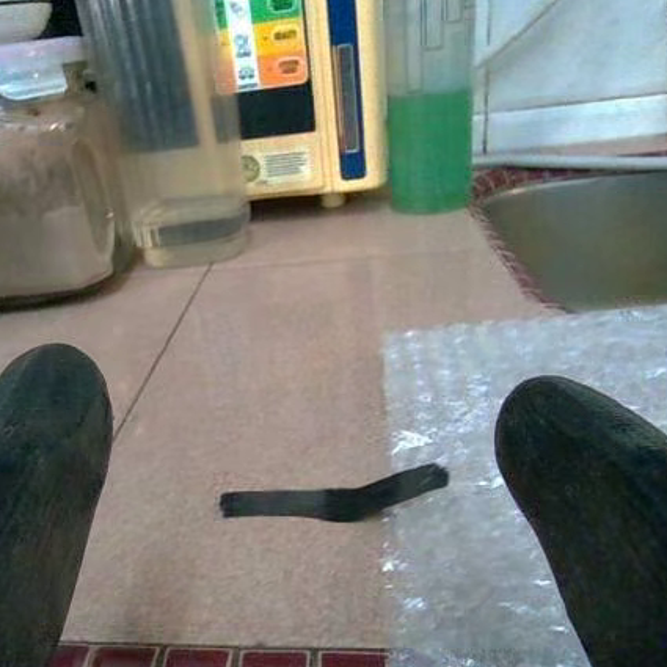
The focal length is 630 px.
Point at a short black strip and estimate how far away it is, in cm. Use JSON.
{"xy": [335, 501], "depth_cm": 21.3}
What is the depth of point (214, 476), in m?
0.237
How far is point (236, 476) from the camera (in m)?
0.235
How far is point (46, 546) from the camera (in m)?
0.073
